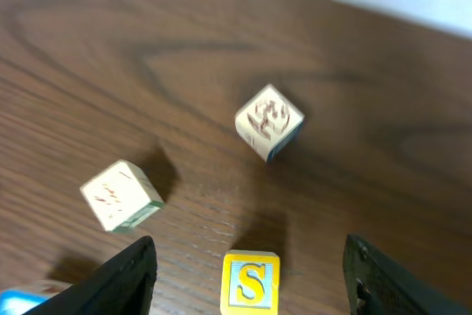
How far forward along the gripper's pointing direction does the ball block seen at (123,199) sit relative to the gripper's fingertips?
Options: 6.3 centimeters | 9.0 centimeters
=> 6.3 centimeters
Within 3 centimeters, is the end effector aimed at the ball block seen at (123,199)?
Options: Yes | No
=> No
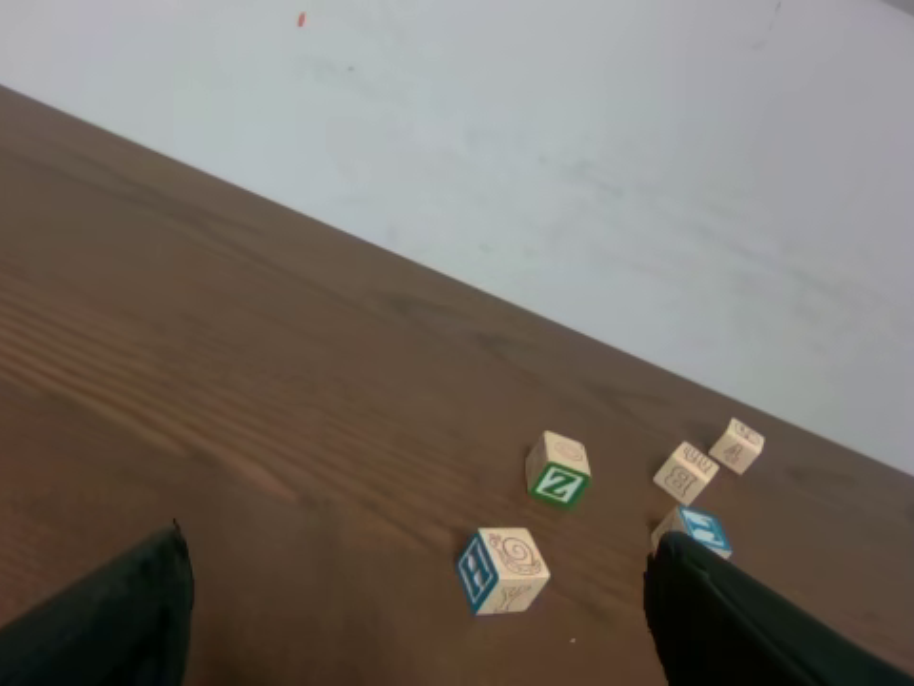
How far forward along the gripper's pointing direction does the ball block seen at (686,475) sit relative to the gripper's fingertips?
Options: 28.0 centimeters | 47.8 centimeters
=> 28.0 centimeters
